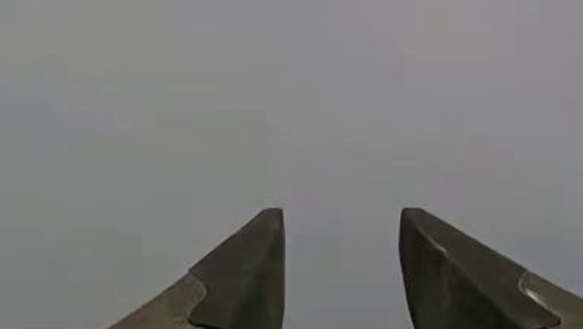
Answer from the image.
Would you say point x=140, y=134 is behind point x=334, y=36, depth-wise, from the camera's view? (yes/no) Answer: no
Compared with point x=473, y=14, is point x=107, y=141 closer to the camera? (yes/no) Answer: yes
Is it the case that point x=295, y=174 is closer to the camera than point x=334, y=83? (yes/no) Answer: yes
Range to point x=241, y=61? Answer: about 22.1 centimetres
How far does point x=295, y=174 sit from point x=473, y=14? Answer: about 16.9 centimetres
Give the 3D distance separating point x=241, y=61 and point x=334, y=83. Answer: about 4.2 centimetres
